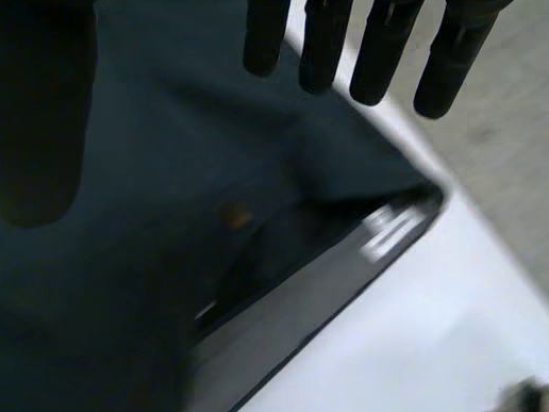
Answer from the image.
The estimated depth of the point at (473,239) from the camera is 55.7 cm.
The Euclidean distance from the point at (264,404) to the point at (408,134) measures 49.2 cm.
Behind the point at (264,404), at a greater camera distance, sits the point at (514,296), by 28.4 cm.
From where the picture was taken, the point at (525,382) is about 37.2 cm away.
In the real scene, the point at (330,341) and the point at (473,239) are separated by 34.2 cm, point to point.
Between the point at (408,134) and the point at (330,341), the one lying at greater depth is the point at (408,134).
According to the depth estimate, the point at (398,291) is 38.5 cm from the camera.
